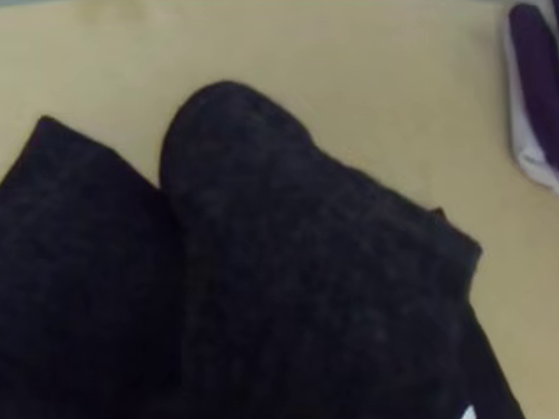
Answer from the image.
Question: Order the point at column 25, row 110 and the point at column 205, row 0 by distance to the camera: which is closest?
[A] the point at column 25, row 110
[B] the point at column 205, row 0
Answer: [A]

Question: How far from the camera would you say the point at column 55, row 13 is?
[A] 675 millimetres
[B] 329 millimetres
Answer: [B]

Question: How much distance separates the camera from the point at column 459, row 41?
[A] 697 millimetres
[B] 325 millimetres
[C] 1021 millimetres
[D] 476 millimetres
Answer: [D]

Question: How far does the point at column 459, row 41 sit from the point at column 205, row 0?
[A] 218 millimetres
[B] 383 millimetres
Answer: [A]

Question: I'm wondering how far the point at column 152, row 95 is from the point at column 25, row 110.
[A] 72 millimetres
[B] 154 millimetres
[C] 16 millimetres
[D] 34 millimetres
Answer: [A]

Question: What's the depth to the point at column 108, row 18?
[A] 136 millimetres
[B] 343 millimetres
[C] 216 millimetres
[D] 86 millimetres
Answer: [B]

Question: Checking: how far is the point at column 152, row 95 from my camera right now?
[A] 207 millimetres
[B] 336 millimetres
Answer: [B]

